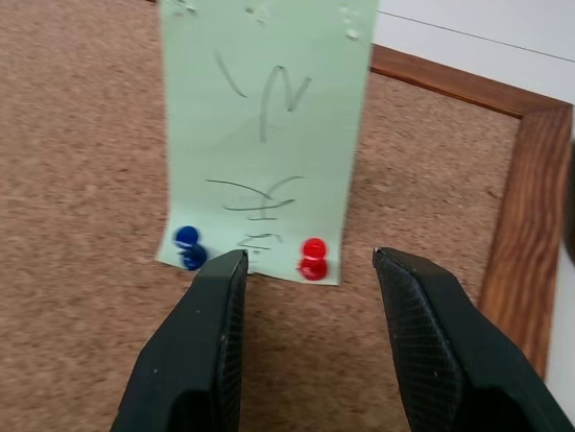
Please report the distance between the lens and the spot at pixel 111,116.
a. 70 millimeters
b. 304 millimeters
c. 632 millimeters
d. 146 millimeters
d

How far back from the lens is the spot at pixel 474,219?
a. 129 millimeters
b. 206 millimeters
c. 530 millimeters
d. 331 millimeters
a

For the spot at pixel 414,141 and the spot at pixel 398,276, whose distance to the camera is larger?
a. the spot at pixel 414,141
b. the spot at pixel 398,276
a

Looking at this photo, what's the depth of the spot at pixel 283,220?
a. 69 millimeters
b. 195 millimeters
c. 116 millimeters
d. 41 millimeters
c

